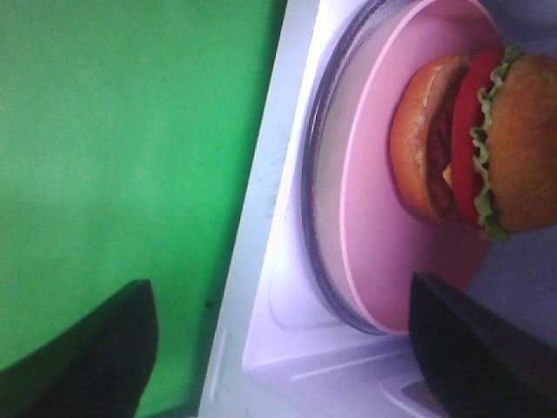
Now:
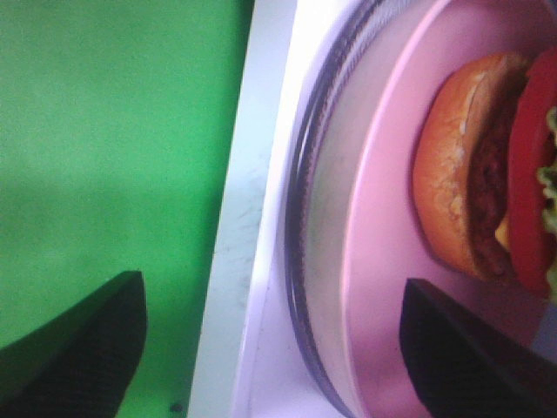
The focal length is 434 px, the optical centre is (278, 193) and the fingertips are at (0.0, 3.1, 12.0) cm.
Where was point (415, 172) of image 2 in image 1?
[392, 134]
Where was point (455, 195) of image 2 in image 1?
[418, 149]
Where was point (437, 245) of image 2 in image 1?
[404, 189]
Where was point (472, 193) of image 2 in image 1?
[429, 148]
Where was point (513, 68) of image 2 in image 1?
[463, 64]
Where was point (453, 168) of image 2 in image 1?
[417, 129]
